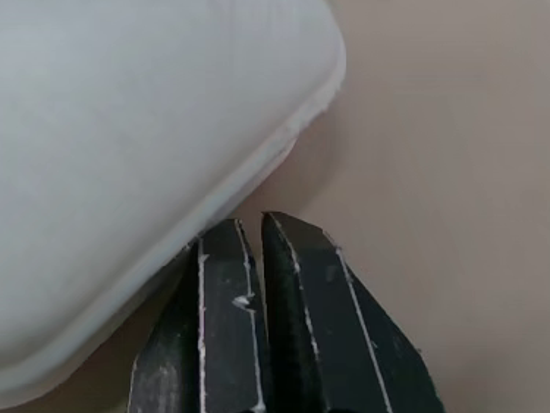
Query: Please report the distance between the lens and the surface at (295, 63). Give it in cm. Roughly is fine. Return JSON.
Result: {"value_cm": 9}
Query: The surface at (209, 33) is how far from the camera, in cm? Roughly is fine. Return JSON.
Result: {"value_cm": 9}
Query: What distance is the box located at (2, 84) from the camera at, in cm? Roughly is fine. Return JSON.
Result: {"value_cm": 7}
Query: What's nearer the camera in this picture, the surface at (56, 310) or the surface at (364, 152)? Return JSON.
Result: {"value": "surface at (56, 310)"}
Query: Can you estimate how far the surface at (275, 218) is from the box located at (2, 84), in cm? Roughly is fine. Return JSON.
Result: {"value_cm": 4}
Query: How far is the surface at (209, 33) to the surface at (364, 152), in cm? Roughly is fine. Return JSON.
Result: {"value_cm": 4}
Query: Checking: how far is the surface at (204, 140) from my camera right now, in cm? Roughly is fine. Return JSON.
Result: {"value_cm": 8}
